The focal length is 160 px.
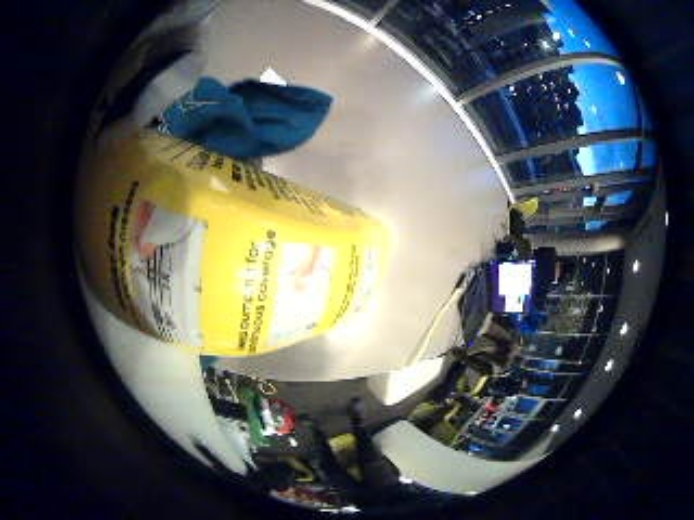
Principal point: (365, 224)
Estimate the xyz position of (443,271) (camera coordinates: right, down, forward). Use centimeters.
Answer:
(21.6, 15.9, 43.5)

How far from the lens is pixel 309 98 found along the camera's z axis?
0.730 ft

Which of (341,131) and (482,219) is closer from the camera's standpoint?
(341,131)

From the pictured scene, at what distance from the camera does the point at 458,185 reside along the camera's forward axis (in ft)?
1.703

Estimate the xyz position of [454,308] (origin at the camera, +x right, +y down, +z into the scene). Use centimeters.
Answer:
(29.0, 31.2, 46.8)

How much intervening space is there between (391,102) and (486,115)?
2.472 metres

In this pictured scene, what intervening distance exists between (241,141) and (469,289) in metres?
0.739

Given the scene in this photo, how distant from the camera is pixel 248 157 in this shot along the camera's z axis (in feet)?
0.534

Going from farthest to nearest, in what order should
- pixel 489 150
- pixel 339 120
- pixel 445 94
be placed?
pixel 489 150 → pixel 445 94 → pixel 339 120

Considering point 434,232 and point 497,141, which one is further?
point 497,141

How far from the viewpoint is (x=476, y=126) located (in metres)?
1.709

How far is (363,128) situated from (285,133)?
16.3 centimetres

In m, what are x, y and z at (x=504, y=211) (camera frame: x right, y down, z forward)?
(0.929, -0.040, 0.916)

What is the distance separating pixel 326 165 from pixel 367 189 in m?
0.090

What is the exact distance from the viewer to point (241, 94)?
0.159 m

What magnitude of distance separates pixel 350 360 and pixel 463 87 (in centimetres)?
249.9

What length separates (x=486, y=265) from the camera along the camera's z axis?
61.3cm

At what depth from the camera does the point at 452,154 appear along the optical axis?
0.511m

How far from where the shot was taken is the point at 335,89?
28.4cm

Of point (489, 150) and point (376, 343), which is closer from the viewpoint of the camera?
point (376, 343)

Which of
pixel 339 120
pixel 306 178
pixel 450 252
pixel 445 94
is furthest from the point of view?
pixel 445 94

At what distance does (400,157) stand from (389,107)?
0.138 m

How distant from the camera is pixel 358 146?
309 millimetres
